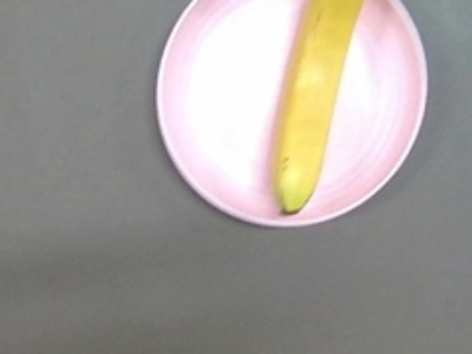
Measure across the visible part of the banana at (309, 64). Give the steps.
Physical size: about 3.8 cm
Opposite edges: (289, 59), (341, 72)
Size in the image = sqrt((341 - 289)^2 + (72 - 59)^2) = 54 px
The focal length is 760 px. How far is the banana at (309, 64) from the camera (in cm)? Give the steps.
Depth = focal length * physical size / size in the image = 760 * 3.8 / 54 = 53.5 cm
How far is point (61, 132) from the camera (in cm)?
60.7
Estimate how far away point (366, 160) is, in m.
0.57
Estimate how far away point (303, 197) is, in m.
0.55
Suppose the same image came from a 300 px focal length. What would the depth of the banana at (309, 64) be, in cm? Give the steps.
Depth = focal length * physical size / size in the image = 300 * 3.8 / 54 = 21.1 cm
